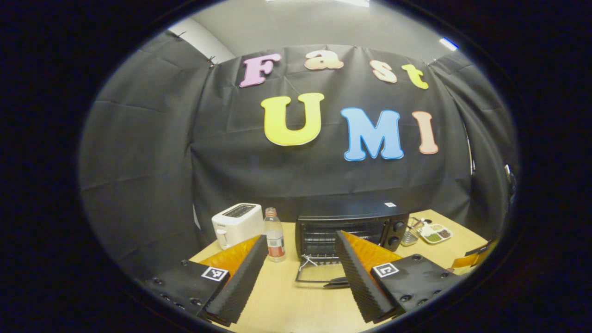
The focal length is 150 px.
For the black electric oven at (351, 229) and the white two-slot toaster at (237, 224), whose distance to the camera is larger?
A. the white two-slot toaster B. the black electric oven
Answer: B
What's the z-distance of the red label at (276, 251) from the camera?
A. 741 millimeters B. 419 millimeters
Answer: B
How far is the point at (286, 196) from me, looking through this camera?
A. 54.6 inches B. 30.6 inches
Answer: B
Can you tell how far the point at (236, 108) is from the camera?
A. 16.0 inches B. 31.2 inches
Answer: B
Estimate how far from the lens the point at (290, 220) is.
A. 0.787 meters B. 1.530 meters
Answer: A
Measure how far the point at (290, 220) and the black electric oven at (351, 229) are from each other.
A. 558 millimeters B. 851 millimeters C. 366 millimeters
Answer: C
